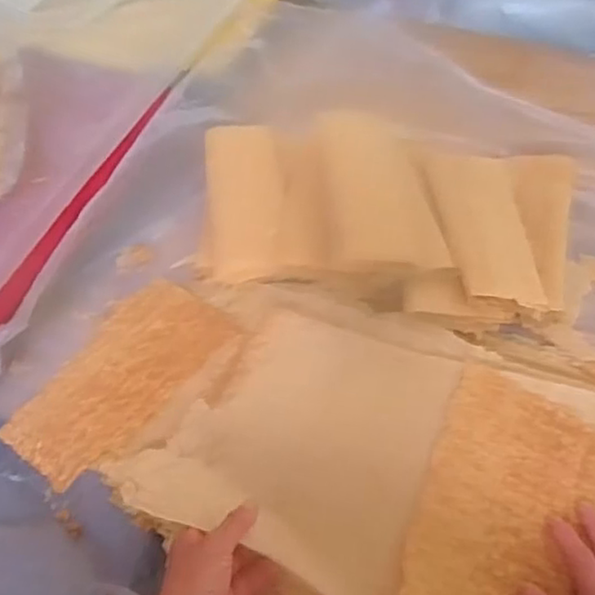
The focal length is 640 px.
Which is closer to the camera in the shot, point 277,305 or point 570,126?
point 277,305

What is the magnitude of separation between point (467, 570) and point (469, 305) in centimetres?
29.1

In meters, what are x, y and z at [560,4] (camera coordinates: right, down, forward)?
(0.732, -0.816, 1.791)

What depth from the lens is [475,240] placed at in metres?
0.78

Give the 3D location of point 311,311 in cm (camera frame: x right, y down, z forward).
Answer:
(1.6, 1.6, 74.1)

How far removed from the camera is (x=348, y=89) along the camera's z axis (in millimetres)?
961

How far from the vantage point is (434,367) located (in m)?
0.65

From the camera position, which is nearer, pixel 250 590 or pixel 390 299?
pixel 250 590

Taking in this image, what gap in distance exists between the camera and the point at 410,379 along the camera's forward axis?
0.65 m

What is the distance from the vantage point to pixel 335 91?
3.178ft

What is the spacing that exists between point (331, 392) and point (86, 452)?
259 millimetres

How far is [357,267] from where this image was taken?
0.74 m

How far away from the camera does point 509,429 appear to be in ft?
2.04

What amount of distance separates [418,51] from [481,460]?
1.925 ft

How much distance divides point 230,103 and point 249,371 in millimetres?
508

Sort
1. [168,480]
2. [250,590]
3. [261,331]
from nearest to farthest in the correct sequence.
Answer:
1. [250,590]
2. [168,480]
3. [261,331]

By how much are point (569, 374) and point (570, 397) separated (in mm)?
58

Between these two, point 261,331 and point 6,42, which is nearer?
point 261,331

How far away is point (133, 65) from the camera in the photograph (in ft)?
3.08

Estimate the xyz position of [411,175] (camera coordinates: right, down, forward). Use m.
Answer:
(0.146, -0.156, 0.824)

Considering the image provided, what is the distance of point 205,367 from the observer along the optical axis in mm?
722

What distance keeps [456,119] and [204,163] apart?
0.37 metres

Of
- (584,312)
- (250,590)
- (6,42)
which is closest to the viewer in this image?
(250,590)
